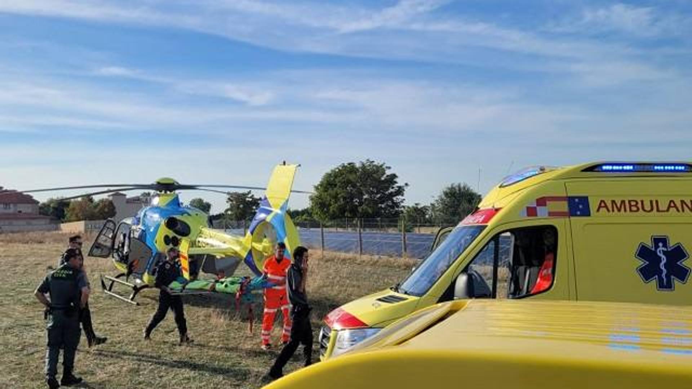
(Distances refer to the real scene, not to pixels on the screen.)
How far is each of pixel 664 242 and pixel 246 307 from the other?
420 inches

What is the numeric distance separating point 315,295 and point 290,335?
7.24 meters

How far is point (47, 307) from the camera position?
8.91 m

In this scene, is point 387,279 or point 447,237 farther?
point 387,279

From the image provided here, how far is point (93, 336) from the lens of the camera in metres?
10.9

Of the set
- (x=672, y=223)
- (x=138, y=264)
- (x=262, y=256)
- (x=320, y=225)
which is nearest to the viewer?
(x=672, y=223)

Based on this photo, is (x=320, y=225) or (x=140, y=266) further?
(x=320, y=225)

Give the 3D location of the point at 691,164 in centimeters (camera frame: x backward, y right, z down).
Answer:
(-614, 324, -28)

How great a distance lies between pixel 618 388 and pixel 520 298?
4365 mm

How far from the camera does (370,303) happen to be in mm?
6379

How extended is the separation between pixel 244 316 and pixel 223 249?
167 centimetres

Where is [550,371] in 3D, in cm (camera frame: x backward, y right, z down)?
(-153, 48, 41)

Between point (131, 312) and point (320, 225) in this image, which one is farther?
point (320, 225)

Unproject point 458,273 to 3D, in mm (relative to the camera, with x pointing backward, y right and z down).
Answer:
(-6102, 1052, 737)

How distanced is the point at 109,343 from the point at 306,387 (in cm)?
1071

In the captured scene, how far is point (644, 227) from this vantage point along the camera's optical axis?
586 centimetres

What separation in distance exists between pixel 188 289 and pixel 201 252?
6.56 feet

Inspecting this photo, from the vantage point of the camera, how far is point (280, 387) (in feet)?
5.50

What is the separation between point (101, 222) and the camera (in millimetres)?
64688

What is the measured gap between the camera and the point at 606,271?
5797 millimetres

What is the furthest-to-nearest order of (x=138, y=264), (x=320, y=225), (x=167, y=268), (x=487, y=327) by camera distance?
(x=320, y=225), (x=138, y=264), (x=167, y=268), (x=487, y=327)

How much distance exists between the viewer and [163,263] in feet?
37.9

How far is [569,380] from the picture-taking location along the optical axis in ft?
4.93
